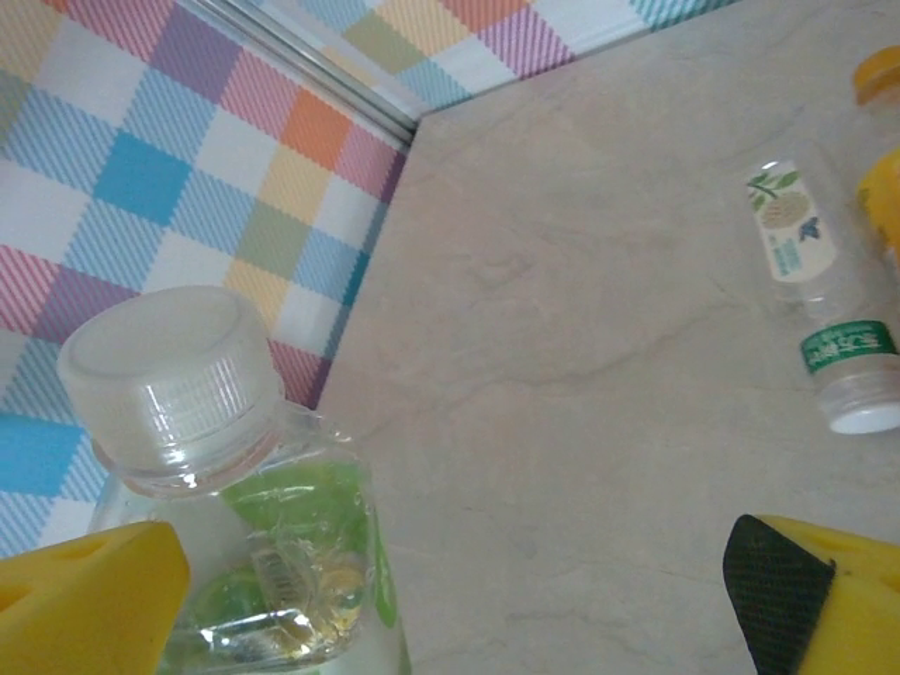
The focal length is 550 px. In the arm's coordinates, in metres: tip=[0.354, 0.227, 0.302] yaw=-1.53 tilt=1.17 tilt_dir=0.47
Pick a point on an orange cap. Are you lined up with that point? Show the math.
Orange cap: pixel (878, 71)
Spot straight below the gripper: (872, 624)
Error right in the image ≈ 0.107 m
Error up in the image ≈ 0.271 m
Image right, in the arm's axes = (cos(yaw), sin(yaw)) = (cos(-1.53), sin(-1.53)) = (0.041, -0.999)
Image up, in the arm's axes = (-sin(yaw), cos(yaw)) = (0.999, 0.041)
Move = error right * image right + error up * image up = 0.107 * (0.041, -0.999) + 0.271 * (0.999, 0.041) = (0.275, -0.096) m
Target = tip + move = (0.354, 0.227) + (0.275, -0.096) = (0.629, 0.131) m
Distance to move = sqrt(0.275^2 + (-0.096)^2) = 0.291 m
Lined up (within 0.02 m)? 0.291 >= 0.02, so no
